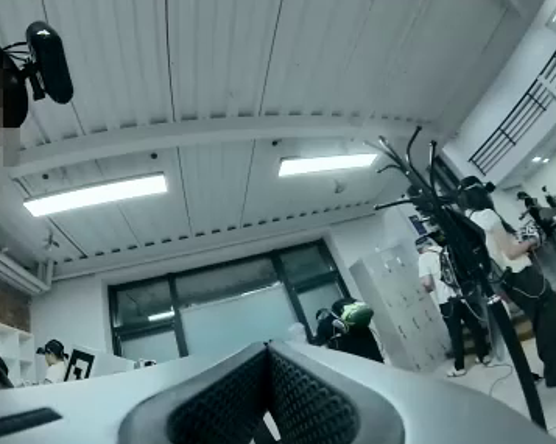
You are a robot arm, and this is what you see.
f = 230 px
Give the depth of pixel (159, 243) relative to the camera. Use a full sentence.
Looking through the camera, pixel (159, 243) is about 310.2 centimeters away.

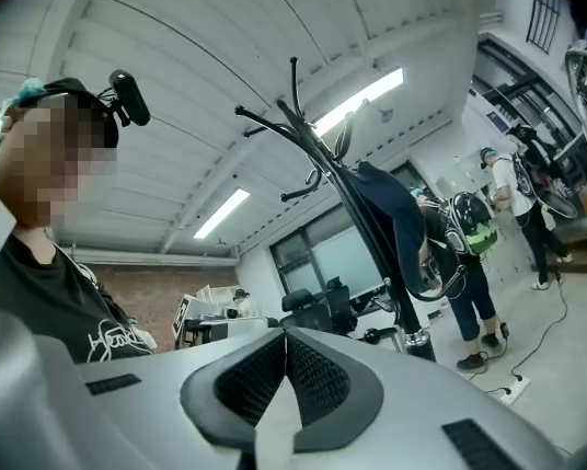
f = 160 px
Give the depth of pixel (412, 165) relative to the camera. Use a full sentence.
Looking through the camera, pixel (412, 165) is about 272.0 centimeters away.

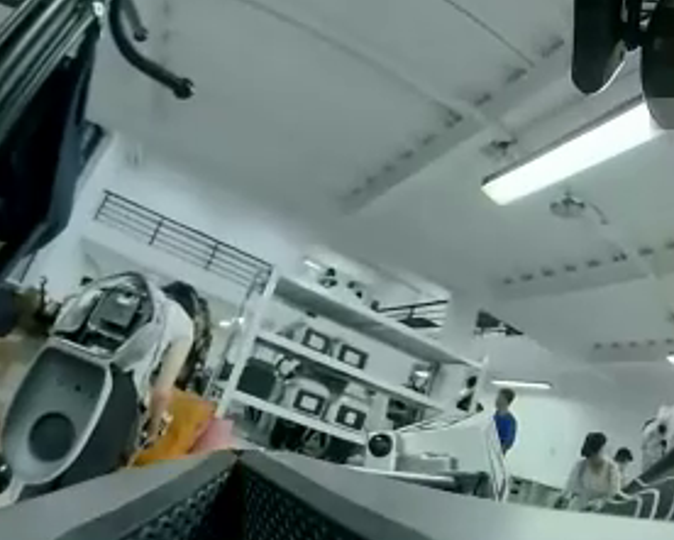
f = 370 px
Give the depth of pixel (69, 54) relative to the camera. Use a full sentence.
Looking through the camera, pixel (69, 54) is about 20.6 centimeters away.

